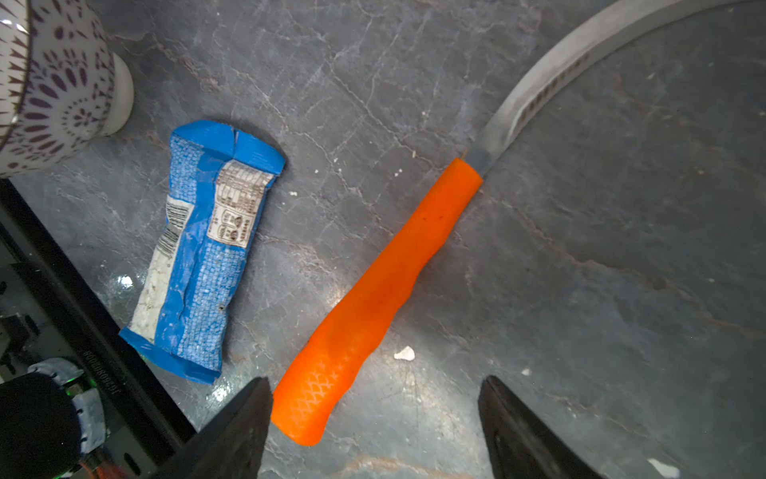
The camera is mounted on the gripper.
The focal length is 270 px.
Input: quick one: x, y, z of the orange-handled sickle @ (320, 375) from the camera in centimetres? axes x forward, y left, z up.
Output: (12.4, 2.6, -5.8)
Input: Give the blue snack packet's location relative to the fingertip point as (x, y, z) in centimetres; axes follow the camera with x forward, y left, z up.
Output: (3.9, 7.5, 8.4)
